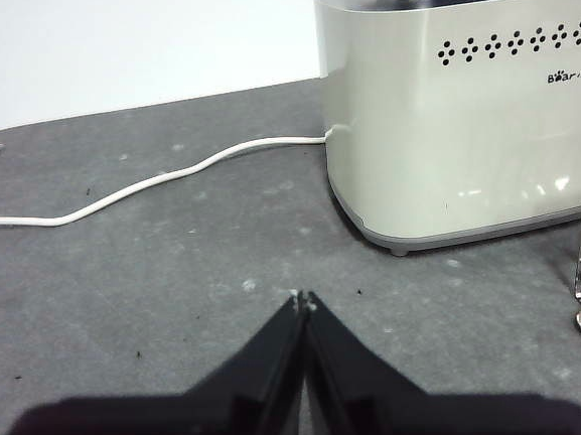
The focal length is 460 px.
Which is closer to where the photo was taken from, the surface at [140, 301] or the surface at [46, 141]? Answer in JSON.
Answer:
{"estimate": "surface at [140, 301]"}
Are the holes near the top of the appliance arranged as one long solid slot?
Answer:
No, they are small round holes grouped in separate clusters.
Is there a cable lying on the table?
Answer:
Yes, a cable is lying on the table.
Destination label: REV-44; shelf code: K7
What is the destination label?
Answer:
The destination label is REV-44.
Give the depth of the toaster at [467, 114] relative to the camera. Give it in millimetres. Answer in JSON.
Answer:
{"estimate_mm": 267}
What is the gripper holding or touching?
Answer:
Nothing that can be seen.
